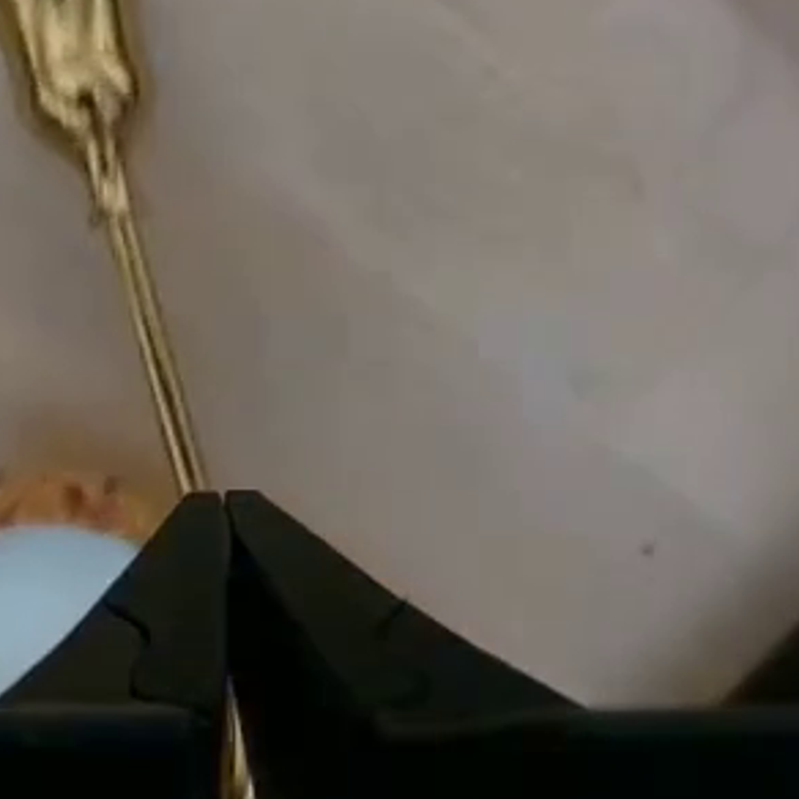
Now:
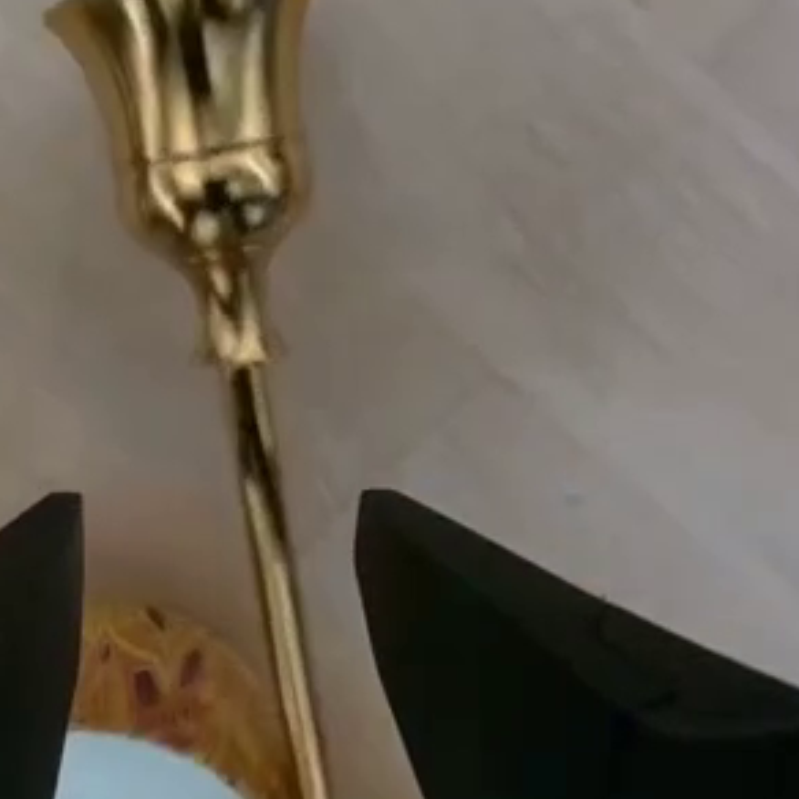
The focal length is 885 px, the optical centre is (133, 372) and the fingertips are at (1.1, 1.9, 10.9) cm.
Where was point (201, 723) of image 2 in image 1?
[116, 516]
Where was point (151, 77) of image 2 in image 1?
[27, 4]
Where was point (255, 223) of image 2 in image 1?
[116, 116]
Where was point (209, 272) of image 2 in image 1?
[86, 150]
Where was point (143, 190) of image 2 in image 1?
[35, 97]
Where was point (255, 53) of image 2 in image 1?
out of view
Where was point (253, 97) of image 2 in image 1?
[102, 18]
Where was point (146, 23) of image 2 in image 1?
out of view
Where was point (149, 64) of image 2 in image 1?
out of view
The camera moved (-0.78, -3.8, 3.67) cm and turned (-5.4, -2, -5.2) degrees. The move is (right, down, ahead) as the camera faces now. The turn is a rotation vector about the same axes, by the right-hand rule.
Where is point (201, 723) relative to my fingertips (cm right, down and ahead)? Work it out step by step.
Match in image 1: (116, 516)
Lens distortion: small
Without the rotation = (116, 516) rotated by (5.4, 2, 5.2) degrees = (138, 431)
Disparity in y = 431 - 723 = -292 px
Pixels from centre = 431 - 372 = 59 px
Depth = (focal length * move down - pixels from centre * move ahead) / disparity = (885 * (-3.8) - 59 * 3.67) / (-292) = (-3363 - 216.53) / (-292) = -3579.53 / (-292) = 12.3 cm
Right of the camera = (x - centre x) * depth / focal length = (201 - 133) * 12.3 / 885 = 0.9 cm
Down from the camera = (y - centre y) * depth / focal length = (723 - 372) * 12.3 / 885 = 4.9 cm
Offset = (right, down, depth) - fingertips = (0.9, 4.9, 12.3) - (1.1, 1.9, 10.9) = (-0.2, 3.0, 1.4) cm
Between the fingers? no
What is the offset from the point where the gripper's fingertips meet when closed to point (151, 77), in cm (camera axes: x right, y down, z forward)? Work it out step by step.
Match in image 1: (27, 4)
Lens distortion: small
Without the rotation = (27, 4) rotated by (5.4, 2, 5.2) degrees = (93, -104)
Disparity in y = -104 - 77 = -181 px
Pixels from centre = -104 - 372 = -476 px
Depth = (focal length * move down - pixels from centre * move ahead) / disparity = (885 * (-3.8) - (-476) * 3.67) / (-181) = (-3363 - (-1746.92)) / (-181) = -1616.08 / (-181) = 8.9 cm
Right of the camera = (x - centre x) * depth / focal length = (151 - 133) * 8.9 / 885 = 0.2 cm
Down from the camera = (y - centre y) * depth / focal length = (77 - 372) * 8.9 / 885 = -3.0 cm
Offset = (right, down, depth) - fingertips = (0.2, -3.0, 8.9) - (1.1, 1.9, 10.9) = (-0.9, -4.9, -2.0) cm
Between the fingers? no
